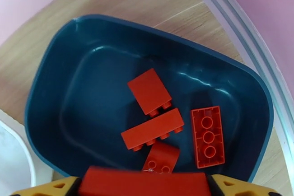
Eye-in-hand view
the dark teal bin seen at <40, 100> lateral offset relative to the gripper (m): left 0.117
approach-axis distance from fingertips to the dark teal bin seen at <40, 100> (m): 0.113
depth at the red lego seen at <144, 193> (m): 0.073
